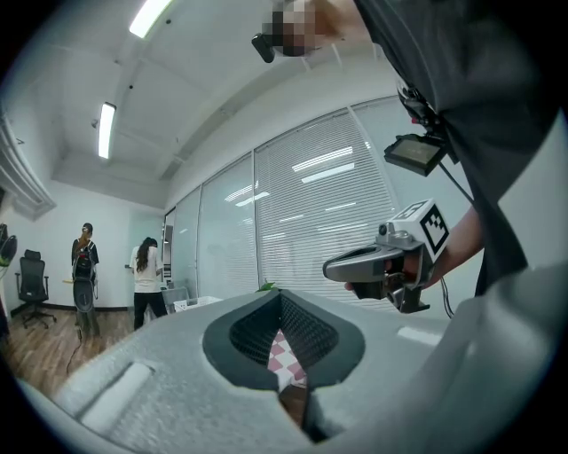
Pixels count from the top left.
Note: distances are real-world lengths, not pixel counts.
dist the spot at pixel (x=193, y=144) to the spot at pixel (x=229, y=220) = 2.37 meters
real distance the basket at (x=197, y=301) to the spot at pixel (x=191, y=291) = 1.32 meters
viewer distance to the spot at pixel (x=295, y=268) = 1.00 meters
